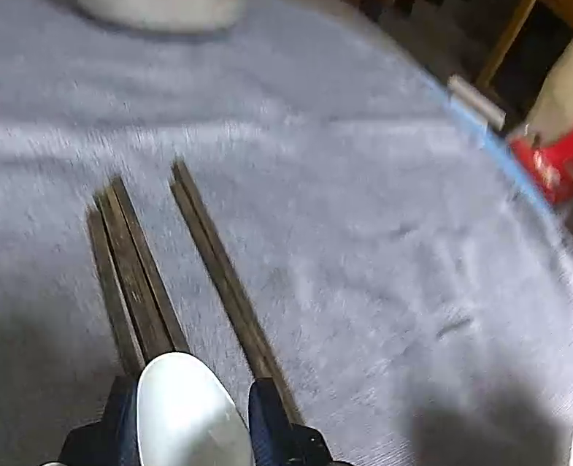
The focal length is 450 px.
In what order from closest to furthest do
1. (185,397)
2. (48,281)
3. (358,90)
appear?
(185,397) < (48,281) < (358,90)

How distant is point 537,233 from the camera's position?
36.3 cm

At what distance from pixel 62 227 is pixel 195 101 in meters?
0.15

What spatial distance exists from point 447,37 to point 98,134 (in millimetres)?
2830

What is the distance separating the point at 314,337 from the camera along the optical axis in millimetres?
209

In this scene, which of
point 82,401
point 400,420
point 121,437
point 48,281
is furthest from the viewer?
point 400,420

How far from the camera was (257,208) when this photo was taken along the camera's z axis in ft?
0.83

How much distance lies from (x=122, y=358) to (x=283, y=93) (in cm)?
25.7

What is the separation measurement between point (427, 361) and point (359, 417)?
0.06 meters

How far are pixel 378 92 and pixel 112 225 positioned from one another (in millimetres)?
317

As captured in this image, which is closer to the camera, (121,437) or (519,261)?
(121,437)

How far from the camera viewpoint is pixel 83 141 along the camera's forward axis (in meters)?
0.24

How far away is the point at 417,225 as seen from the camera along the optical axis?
0.30m

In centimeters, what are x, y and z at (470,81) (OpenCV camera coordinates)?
(104.0, -82.9, 222.6)

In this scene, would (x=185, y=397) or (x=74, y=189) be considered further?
(x=74, y=189)

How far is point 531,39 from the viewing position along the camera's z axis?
1.85 meters

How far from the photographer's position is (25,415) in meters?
0.14

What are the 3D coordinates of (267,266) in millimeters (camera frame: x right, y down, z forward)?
(-10, 17, 227)

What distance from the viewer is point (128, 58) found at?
0.32 m

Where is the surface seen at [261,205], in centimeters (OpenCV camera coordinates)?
(-1.4, -1.6, 25.5)

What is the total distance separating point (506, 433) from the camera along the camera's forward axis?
0.21 metres

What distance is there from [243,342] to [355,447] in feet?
0.23

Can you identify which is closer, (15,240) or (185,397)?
(185,397)
